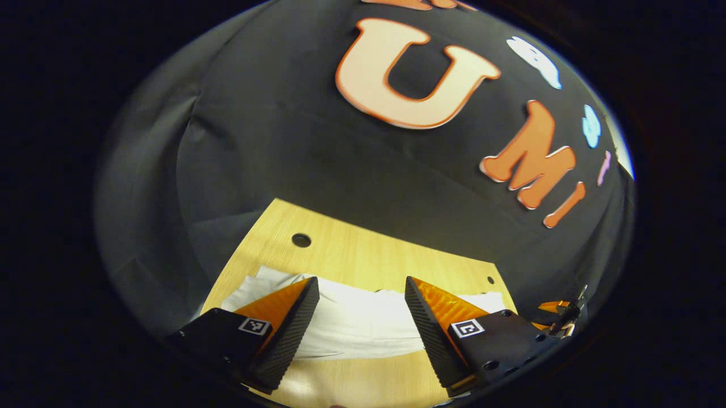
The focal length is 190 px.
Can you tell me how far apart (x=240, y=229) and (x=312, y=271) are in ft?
1.04

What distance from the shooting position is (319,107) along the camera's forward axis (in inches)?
14.58

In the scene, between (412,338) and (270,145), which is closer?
(412,338)

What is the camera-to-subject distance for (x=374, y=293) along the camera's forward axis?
42.8cm

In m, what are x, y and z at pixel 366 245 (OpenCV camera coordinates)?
(0.013, 0.144, 0.602)

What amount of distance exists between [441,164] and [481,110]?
20.3 cm

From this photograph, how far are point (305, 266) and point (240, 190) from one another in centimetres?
34.2

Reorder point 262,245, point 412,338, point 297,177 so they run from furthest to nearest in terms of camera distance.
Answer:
point 297,177, point 262,245, point 412,338

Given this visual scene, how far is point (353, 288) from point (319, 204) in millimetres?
329

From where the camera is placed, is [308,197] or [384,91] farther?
[308,197]

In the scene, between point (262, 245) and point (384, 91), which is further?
point (262, 245)

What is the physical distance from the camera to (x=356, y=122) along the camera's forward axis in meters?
0.39

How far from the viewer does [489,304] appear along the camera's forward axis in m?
0.47

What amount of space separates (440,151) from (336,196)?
1.135 feet

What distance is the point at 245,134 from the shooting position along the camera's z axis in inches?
14.49

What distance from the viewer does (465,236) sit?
61.5 cm

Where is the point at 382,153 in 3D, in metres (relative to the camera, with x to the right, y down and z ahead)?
(0.051, -0.157, 0.439)

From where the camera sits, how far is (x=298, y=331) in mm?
85

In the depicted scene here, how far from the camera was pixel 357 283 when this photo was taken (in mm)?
446

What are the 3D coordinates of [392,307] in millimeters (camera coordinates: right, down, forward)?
(78, 294, 398)

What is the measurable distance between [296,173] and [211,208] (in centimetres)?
31.9

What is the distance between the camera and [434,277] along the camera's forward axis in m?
0.57

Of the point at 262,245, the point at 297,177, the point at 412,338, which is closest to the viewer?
the point at 412,338
